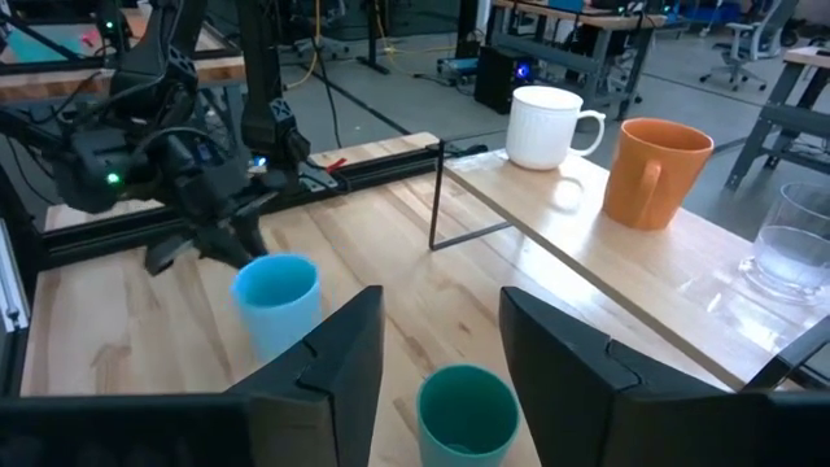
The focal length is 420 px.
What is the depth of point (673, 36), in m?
5.34
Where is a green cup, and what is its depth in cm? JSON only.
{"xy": [468, 406], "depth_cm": 35.8}
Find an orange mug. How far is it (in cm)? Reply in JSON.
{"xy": [664, 149], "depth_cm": 39.1}
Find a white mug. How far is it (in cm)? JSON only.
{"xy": [546, 114], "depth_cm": 50.6}
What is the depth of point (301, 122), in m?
3.31
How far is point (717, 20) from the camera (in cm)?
404.7
